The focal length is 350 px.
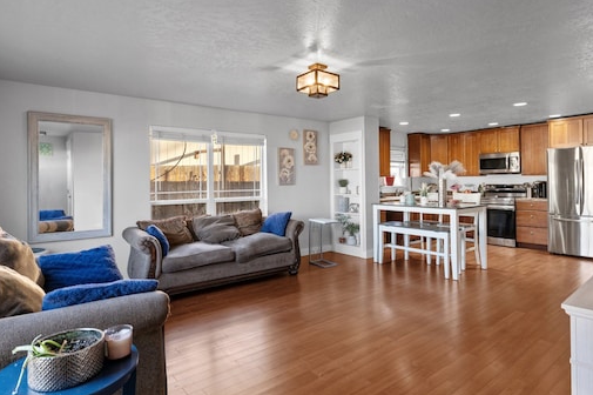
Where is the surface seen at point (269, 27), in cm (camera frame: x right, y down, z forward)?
(-19, -119, 245)

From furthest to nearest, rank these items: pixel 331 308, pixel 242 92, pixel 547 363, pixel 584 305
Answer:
1. pixel 242 92
2. pixel 331 308
3. pixel 547 363
4. pixel 584 305

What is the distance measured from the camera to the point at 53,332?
152 centimetres

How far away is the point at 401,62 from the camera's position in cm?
321

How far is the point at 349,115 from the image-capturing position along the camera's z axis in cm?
585

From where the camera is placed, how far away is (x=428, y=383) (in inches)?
87.6

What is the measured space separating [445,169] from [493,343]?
4053mm

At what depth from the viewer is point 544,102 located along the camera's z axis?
4.80 metres

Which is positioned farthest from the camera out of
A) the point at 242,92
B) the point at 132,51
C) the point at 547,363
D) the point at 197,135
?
the point at 197,135

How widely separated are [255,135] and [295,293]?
2639 millimetres

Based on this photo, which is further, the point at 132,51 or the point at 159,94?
the point at 159,94

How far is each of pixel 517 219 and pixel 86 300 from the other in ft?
23.0

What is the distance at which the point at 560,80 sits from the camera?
374 cm

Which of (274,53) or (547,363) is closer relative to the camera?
(547,363)

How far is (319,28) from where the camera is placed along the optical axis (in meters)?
2.46

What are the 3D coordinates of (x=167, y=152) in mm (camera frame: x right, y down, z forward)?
(-1769, -626, 4885)

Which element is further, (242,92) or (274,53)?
(242,92)

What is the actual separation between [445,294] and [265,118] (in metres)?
3.67

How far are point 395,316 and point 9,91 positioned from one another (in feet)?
15.0

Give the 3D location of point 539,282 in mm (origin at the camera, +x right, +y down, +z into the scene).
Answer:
(3007, 1049, 4334)

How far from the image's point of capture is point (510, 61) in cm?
315

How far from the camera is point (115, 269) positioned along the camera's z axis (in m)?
2.94

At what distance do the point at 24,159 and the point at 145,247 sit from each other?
162 cm
